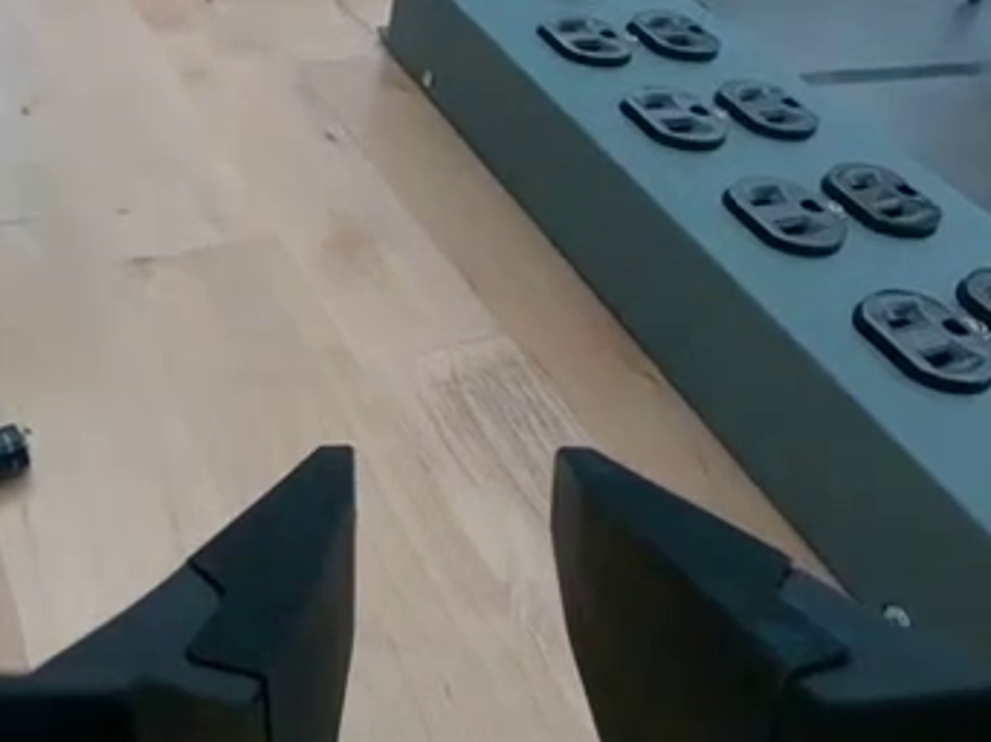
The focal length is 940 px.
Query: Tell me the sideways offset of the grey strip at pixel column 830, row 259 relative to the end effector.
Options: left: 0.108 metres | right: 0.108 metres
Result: right: 0.108 metres
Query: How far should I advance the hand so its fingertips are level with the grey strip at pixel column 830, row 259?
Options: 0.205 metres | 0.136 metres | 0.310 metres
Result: 0.136 metres
